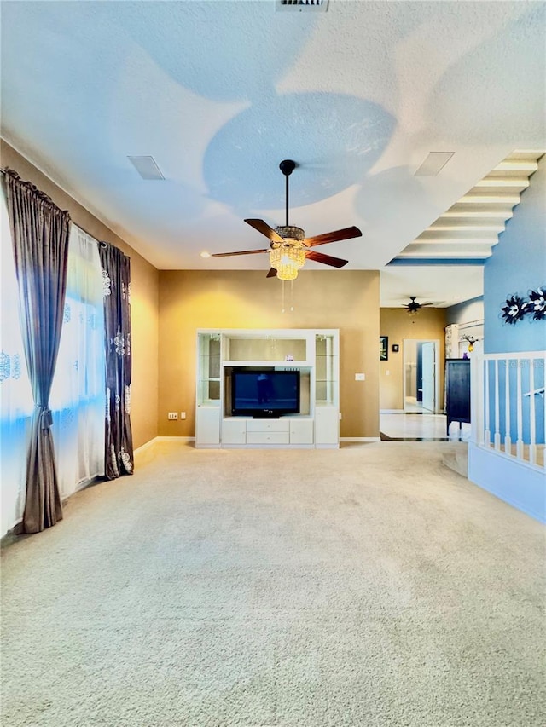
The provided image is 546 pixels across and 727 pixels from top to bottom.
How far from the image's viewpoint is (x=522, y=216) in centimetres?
420

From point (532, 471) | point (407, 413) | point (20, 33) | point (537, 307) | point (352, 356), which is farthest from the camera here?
point (407, 413)

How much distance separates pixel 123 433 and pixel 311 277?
378cm

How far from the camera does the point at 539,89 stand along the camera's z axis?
1.79 metres

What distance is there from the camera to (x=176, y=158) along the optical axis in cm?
240

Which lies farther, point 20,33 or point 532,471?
point 532,471

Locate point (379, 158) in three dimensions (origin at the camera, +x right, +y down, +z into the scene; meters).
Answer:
(0.82, -1.58, 2.40)

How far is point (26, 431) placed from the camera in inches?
94.7

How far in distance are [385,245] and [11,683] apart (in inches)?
193

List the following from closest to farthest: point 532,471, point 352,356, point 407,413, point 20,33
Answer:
1. point 20,33
2. point 532,471
3. point 352,356
4. point 407,413

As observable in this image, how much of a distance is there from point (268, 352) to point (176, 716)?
4515mm

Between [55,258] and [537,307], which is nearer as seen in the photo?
[55,258]

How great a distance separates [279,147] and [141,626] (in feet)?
10.1

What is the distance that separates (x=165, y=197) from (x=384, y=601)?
3.58 m

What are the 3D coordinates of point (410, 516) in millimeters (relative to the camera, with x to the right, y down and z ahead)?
(1166, 1300, 2631)

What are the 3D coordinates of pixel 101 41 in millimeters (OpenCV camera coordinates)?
(-850, -1603, 1545)

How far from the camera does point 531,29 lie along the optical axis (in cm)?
150

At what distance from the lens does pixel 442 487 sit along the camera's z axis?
3.28 m

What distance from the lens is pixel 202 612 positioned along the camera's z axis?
1.61m

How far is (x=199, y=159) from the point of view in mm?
2434

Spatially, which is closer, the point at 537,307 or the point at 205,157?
the point at 205,157

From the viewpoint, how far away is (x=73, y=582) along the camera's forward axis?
1834mm

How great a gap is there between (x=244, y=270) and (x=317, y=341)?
176 cm
